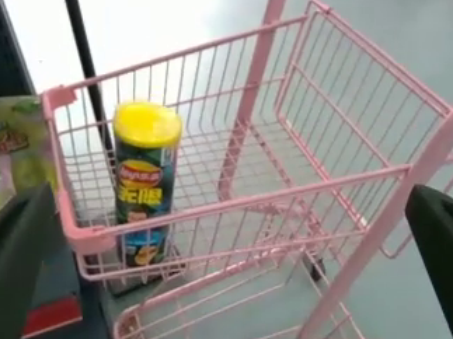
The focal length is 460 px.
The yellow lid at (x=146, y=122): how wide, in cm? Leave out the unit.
6.7
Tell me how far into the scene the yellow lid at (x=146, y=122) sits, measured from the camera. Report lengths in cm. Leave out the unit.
45.0
